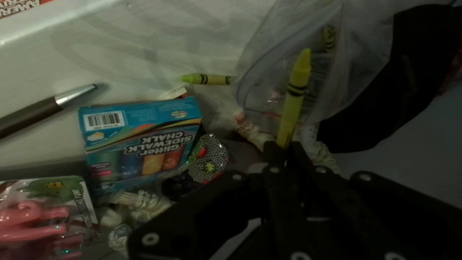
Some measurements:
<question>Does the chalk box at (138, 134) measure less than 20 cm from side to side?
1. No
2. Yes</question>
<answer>2</answer>
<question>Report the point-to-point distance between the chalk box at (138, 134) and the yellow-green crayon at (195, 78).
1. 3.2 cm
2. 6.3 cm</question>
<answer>2</answer>
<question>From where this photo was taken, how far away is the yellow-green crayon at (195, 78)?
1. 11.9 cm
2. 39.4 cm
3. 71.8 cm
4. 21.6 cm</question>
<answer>4</answer>
